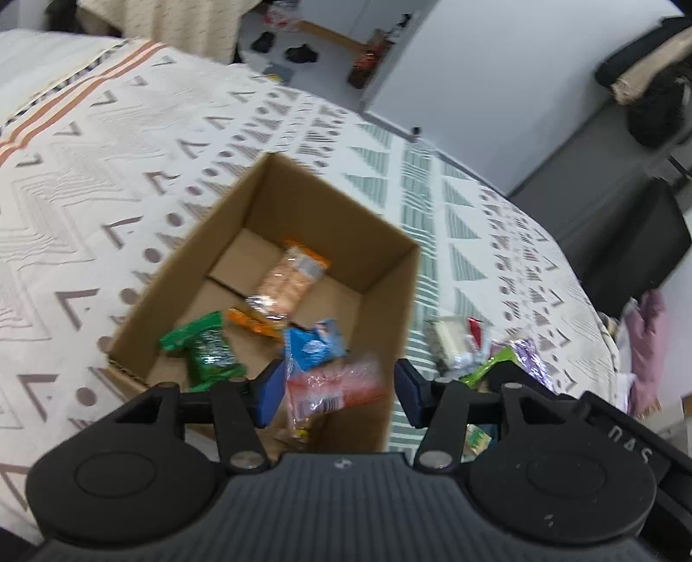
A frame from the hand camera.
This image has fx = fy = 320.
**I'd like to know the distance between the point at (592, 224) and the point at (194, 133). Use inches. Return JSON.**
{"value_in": 34}

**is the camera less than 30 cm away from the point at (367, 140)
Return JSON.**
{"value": false}

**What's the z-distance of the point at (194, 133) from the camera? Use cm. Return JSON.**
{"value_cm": 36}

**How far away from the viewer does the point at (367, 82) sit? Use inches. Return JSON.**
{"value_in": 62}

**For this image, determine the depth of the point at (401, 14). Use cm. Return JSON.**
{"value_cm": 172}

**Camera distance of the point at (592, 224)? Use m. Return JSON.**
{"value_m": 0.61}

